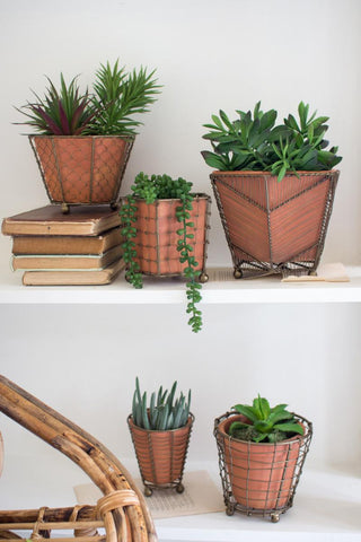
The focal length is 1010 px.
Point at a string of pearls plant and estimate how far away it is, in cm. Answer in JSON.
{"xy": [183, 233], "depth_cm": 151.2}
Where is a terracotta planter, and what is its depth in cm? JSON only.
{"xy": [274, 219], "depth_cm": 153.3}
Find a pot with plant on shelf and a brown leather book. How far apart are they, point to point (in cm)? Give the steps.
Pot with plant on shelf: pixel (272, 190), depth ~ 151.8 cm
Brown leather book: pixel (67, 260), depth ~ 154.4 cm
Difference in the image plane ~ 32.8 cm
Depth difference = 154.4 - 151.8 = 2.6 cm
Distance = sqrt(difference in the image plane**2 + depth difference**2) = sqrt(32.8**2 + 2.6**2) = 32.9 cm
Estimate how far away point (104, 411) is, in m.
1.822
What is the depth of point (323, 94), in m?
1.696
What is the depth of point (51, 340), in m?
1.814
